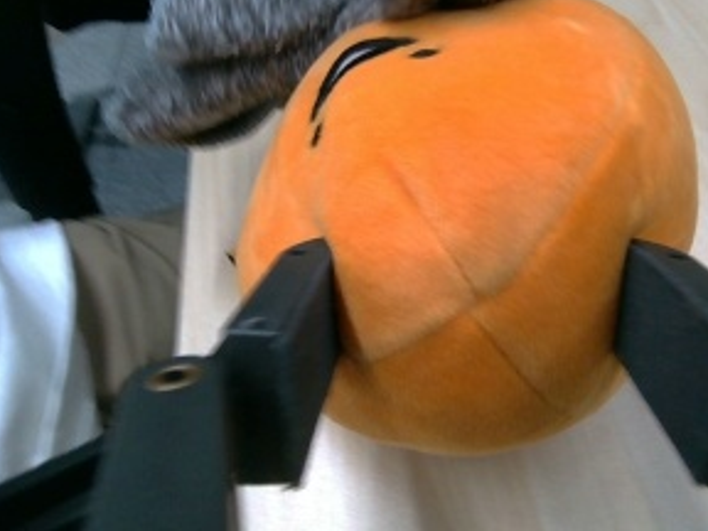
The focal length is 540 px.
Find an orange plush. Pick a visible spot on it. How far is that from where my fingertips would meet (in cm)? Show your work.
Where the fingertips would meet: pixel (469, 267), depth: about 11.2 cm
Orange plush: pixel (483, 153), depth: about 8.7 cm
Ahead = object depth - fingertip depth = 8.7 - 11.2 = -2.5 cm
Right of the fingertips: about 0.0 cm
Down from the fingertips: about -2.0 cm
Straight-line distance = sqrt(ahead^2 + right^2 + down^2) = sqrt((-2.5)^2 + 0.0^2 + (-2.0)^2) = 3.2 cm
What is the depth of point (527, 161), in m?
0.09
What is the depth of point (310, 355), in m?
0.08
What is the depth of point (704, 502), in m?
0.15
